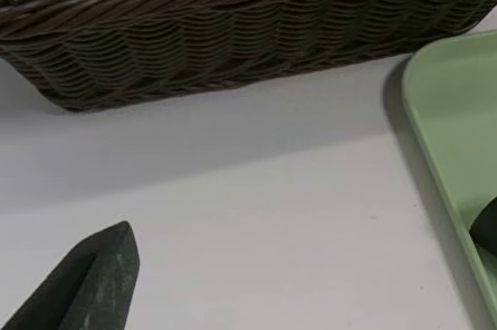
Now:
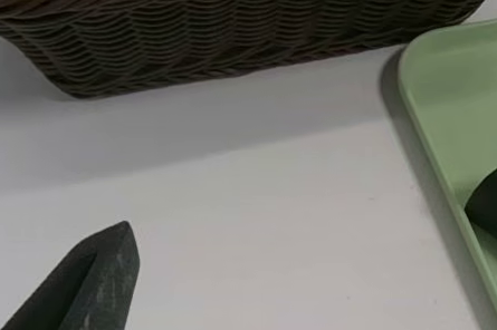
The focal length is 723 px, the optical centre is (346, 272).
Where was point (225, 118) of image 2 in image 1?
[223, 133]
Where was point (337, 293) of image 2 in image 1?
[338, 318]
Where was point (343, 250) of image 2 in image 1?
[344, 272]
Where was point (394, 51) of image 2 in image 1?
[398, 62]
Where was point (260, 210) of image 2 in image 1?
[259, 230]
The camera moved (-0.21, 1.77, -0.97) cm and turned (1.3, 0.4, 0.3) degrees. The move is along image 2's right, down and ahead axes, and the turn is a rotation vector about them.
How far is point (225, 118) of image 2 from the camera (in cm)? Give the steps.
In image 1: (223, 133)
Lens distortion: small
Corrected for the turn = (223, 133) rotated by (-1.3, -0.4, -0.3) degrees = (218, 150)
Disparity in y = 150 − 118 = 32 px
Pixels from centre = 150 − 272 = -122 px
Depth = (focal length × move down − pixels from centre × move ahead) / disparity = (723 × 1.77 − (-122) × (-0.97)) / 32 = (1279.71 − 118.34) / 32 = 1161.37 / 32 = 36.3 cm
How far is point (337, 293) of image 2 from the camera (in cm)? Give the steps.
In image 1: (338, 318)
Lens distortion: small
Corrected for the turn = (338, 318) rotated by (-1.3, -0.4, -0.3) degrees = (333, 335)
Disparity in y = 335 − 293 = 42 px
Pixels from centre = 335 − 272 = 63 px
Depth = (focal length × move down − pixels from centre × move ahead) / disparity = (723 × 1.77 − 63 × (-0.97)) / 42 = (1279.71 − (-61.11)) / 42 = 1340.82 / 42 = 31.9 cm
